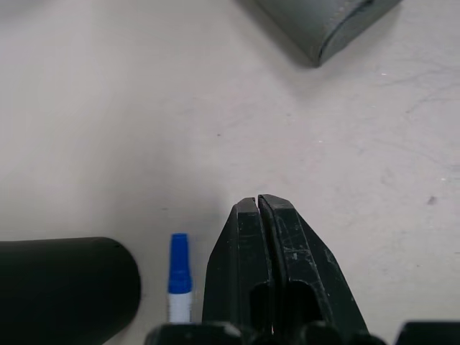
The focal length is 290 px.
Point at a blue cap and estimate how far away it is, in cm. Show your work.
Pixel: (180, 284)
Edge pixels: (180, 233), (180, 293)
Span in pixels = 293 − 233 = 60 px
True span ≈ 2.8 cm
Depth = focal length × true span / span in pixels = 290 × 2.8 / 60 = 13.5 cm
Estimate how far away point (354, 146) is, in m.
0.141
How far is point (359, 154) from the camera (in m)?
0.140
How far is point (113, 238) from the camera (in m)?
0.166
